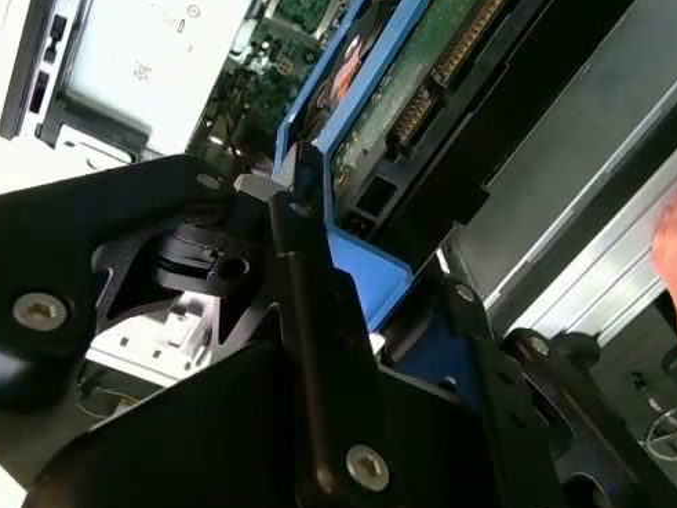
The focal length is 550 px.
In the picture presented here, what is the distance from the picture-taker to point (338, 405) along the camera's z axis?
0.07 metres

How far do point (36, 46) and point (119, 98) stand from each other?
49 millimetres

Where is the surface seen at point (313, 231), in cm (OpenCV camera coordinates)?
(-0.5, -0.5, 11.2)

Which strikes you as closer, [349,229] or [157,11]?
[349,229]

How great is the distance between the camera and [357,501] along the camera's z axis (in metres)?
0.06

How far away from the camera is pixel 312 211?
118mm

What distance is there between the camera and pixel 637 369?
70.03 inches

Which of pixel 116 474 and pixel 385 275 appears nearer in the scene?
pixel 116 474

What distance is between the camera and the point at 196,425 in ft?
0.22

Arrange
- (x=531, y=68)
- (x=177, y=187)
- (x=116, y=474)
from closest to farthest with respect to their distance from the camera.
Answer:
(x=116, y=474) → (x=177, y=187) → (x=531, y=68)

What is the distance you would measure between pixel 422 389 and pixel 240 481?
0.132 ft

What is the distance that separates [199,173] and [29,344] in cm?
5.6

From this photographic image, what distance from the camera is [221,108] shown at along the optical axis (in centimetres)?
44.9

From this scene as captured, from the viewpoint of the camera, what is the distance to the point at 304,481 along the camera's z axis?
6.6cm

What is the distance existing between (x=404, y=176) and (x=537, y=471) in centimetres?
7.4

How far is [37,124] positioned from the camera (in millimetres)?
306

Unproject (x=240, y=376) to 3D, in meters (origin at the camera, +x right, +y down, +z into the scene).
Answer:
(-0.014, 0.017, 0.078)

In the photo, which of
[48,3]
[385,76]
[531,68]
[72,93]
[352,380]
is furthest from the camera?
[72,93]

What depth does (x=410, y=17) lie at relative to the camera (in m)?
0.15

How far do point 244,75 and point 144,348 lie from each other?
353mm

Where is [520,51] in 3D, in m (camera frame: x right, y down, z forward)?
(0.041, -0.045, 0.122)

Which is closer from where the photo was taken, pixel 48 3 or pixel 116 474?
pixel 116 474

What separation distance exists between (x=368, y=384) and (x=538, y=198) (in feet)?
1.17
